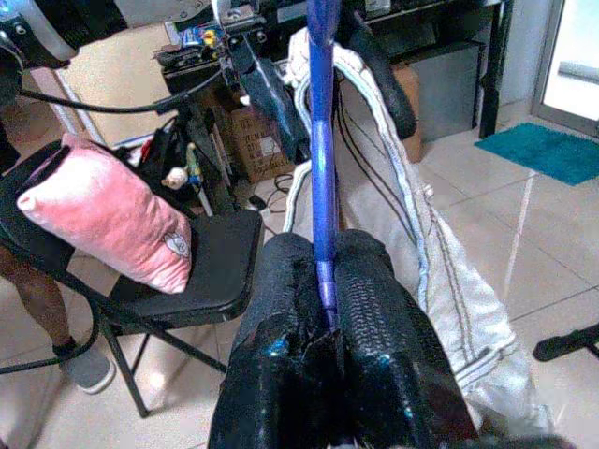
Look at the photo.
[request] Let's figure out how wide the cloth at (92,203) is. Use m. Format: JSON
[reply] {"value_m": 0.207}
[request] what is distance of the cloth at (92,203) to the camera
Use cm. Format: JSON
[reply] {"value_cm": 76.8}
